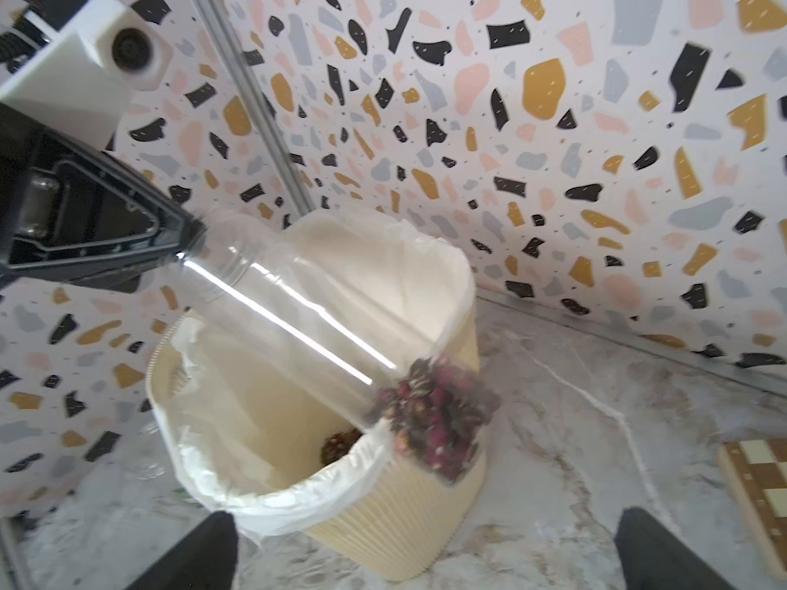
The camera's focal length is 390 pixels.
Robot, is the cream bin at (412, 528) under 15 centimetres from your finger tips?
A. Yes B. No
B. No
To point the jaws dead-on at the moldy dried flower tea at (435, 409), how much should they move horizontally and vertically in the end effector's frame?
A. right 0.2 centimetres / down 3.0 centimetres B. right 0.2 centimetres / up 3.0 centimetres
A. right 0.2 centimetres / down 3.0 centimetres
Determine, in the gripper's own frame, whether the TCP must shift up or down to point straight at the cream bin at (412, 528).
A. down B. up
A. down
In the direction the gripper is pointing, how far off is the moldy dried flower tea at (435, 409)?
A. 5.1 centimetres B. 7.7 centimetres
B. 7.7 centimetres
